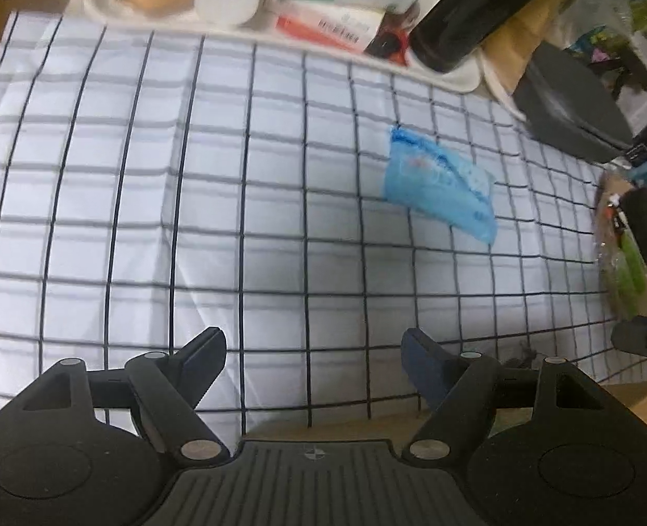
(1) Give the depth of the spot at (x=485, y=173) relative to the camera. Use inches. Roughly is fine. Just the number.
Solution: 14
(2) What distance separates the spot at (x=590, y=140) from the camera? Use inches. Roughly is fine. Just the number.
Solution: 15
(3) distance camera the spot at (x=264, y=76)
Use inches. Roughly is fine. Just the number.
Solution: 11
(4) For this image, is the spot at (x=351, y=300) less than 26 in away from the camera? Answer yes or no.
Solution: yes
(5) What's the camera's distance to the spot at (x=425, y=381)? Use inches. Roughly is fine. Just the number.
Solution: 5
(6) Which object, the spot at (x=485, y=204) or the spot at (x=201, y=229), has more distance to the camera?
Solution: spot at (x=485, y=204)
